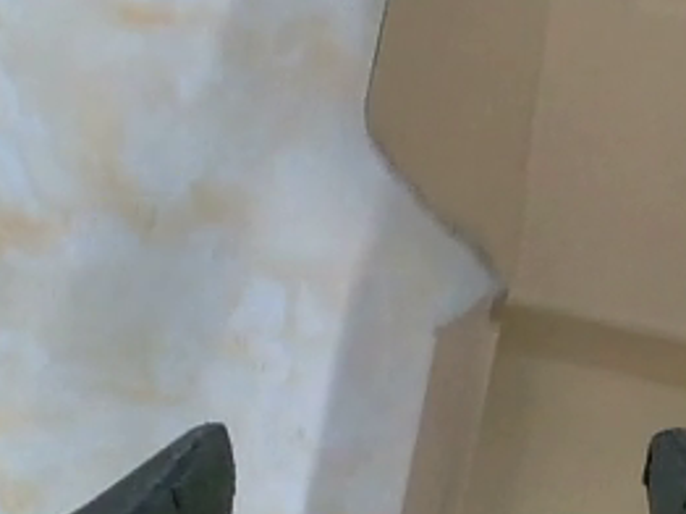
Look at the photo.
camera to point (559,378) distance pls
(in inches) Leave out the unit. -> 11.9
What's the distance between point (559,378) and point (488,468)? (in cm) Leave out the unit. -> 3.4
